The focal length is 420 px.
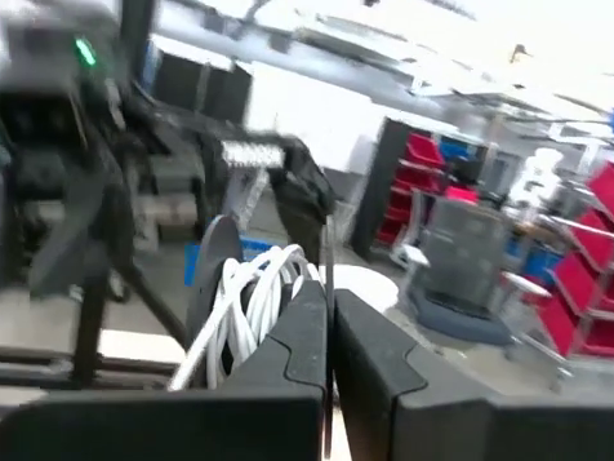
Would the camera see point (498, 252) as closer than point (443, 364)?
No

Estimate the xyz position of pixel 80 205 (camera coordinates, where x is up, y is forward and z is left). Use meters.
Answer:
(0.012, 0.206, 0.115)

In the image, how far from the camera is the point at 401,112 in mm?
5442

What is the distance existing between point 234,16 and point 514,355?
14.948ft

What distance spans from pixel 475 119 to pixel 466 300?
150.68 inches

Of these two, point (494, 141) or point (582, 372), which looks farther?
point (494, 141)

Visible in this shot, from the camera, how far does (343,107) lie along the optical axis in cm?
497.8

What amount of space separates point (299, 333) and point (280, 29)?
215.40 inches

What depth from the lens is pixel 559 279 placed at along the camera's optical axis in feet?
10.177

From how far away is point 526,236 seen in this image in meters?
3.380

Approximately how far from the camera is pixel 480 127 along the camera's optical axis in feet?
18.354

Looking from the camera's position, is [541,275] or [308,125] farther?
[308,125]

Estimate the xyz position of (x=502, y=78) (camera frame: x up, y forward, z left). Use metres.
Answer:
(1.830, 5.095, -2.342)

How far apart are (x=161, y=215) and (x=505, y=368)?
3.231 metres

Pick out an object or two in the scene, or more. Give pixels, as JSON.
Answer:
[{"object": "round reel", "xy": [213, 276]}, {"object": "white cord", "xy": [243, 314]}]

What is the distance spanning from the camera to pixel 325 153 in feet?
16.607

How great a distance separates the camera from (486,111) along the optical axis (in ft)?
18.228

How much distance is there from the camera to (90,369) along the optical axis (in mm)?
613
